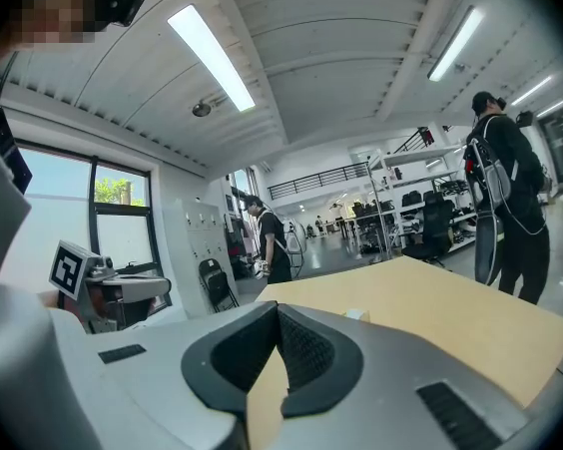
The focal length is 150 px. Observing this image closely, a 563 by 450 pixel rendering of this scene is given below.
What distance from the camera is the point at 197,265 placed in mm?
1787

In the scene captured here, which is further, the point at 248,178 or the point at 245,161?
the point at 248,178

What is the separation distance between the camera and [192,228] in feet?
6.114

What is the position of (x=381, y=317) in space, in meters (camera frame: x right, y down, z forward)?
(0.332, 0.305, 0.395)

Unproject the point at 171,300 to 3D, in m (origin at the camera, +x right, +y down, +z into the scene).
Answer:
(-1.669, 1.134, 1.833)

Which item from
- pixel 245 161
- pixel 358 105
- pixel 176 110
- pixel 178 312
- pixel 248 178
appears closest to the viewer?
pixel 176 110

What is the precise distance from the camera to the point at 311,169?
191.86 inches

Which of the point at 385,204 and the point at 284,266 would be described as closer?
the point at 284,266

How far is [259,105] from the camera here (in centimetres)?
173.6

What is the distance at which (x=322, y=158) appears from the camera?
188.01 inches

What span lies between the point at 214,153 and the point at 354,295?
3.079m

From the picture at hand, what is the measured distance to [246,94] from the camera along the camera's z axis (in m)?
1.201

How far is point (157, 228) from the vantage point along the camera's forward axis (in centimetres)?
187.1

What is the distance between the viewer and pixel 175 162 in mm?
2168

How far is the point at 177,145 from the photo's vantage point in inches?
79.59

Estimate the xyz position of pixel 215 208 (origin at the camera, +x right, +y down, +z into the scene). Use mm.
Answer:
(-1183, -307, 2566)

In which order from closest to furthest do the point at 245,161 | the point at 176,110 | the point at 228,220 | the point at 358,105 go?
1. the point at 176,110
2. the point at 358,105
3. the point at 245,161
4. the point at 228,220

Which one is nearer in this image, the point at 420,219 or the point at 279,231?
the point at 279,231

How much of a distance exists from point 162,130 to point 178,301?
2.455m

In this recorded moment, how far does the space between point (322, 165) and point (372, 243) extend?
325.2 centimetres

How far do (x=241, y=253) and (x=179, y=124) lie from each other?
8.798 ft

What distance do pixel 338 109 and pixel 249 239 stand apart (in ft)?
10.766

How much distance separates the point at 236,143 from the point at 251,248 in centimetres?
237.5
